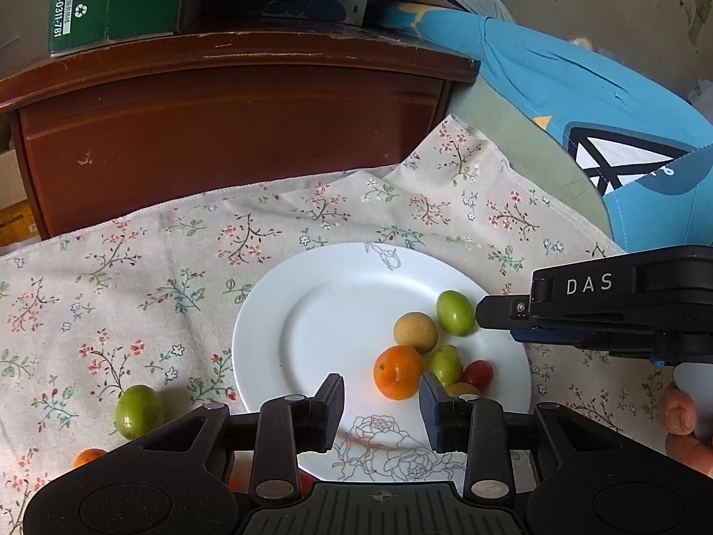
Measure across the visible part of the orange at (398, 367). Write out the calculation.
Actual span: about 3.4 cm
Endpoints: (389, 399), (405, 346)
Apparent span = sqrt((405 - 389)^2 + (399 - 346)^2) = 55 px
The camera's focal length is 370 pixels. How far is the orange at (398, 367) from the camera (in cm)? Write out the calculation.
Distance = focal length * actual span / apparent span = 370 * 3.4 / 55 = 22.9 cm
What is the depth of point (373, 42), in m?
0.275
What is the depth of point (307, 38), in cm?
24.6
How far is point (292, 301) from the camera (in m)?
0.254
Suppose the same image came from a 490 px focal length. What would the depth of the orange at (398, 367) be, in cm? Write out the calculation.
Distance = focal length * actual span / apparent span = 490 * 3.4 / 55 = 30.3 cm
